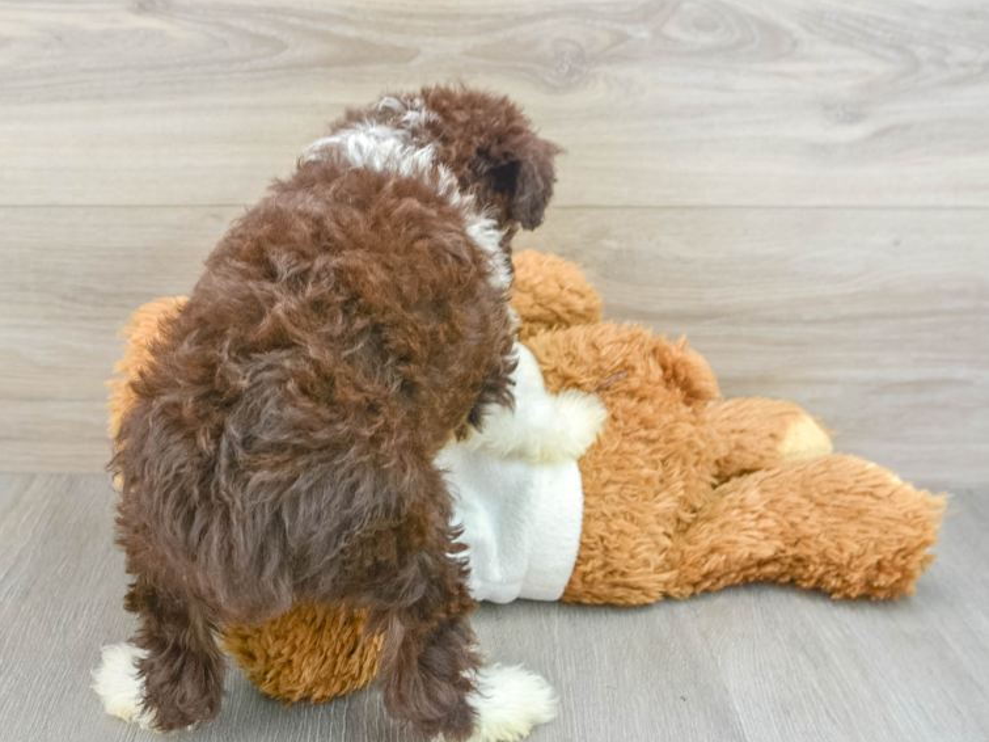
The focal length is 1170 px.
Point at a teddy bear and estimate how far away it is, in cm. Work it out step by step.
Position in the image: (633, 487)
Endpoints: (115, 421), (941, 500)
Span in the image = sqrt((941 - 115)^2 + (500 - 421)^2) = 830 px
True span: about 43.9 cm
Distance from the camera = focal length * true span / span in the image = 1170 * 43.9 / 830 = 61.9 cm
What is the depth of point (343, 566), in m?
0.457
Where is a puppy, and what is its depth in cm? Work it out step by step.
Position in the image: (335, 417)
Endpoints: (205, 721), (440, 87)
Span in the image = sqrt((440 - 205)^2 + (721 - 87)^2) = 676 px
True span: about 27.3 cm
Distance from the camera = focal length * true span / span in the image = 1170 * 27.3 / 676 = 47.2 cm
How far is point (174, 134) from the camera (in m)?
0.686
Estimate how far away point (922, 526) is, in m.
0.612
